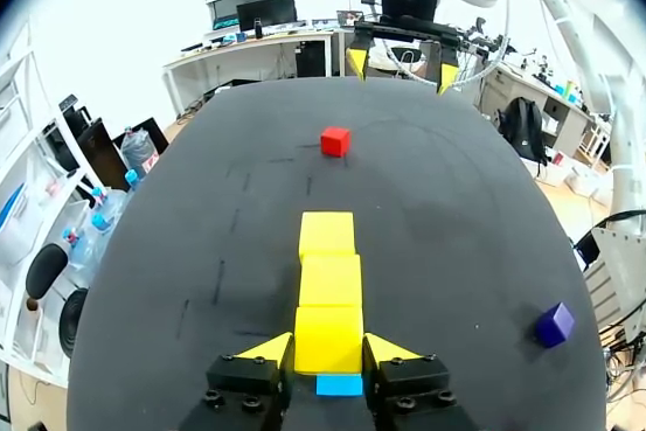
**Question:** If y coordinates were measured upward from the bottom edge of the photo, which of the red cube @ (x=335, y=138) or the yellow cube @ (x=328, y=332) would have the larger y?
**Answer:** the red cube

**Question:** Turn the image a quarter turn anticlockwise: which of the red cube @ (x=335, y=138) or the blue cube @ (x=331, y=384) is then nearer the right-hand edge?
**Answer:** the blue cube

